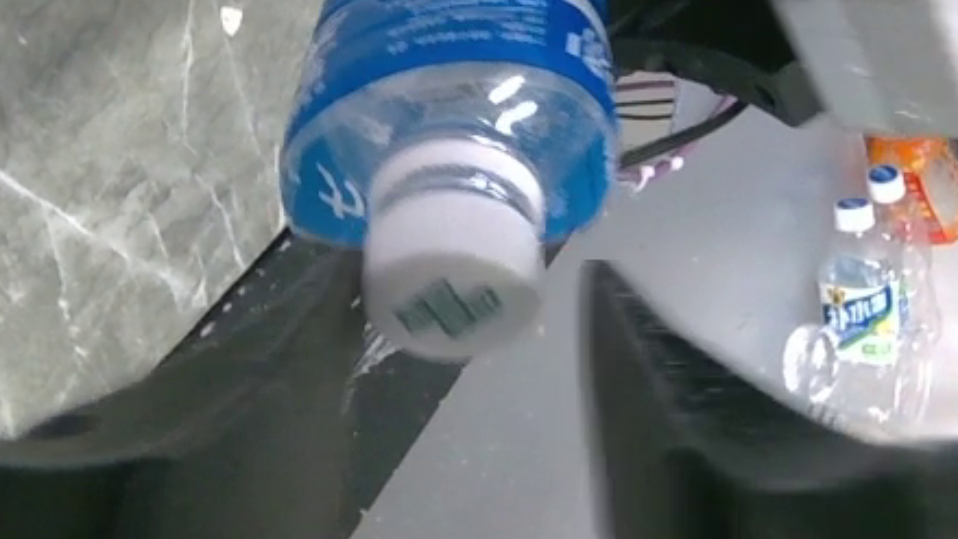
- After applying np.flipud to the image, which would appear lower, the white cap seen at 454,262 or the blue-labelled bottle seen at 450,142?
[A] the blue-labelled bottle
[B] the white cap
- A
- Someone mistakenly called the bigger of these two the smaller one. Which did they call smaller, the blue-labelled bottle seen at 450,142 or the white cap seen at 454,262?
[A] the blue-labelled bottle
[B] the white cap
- A
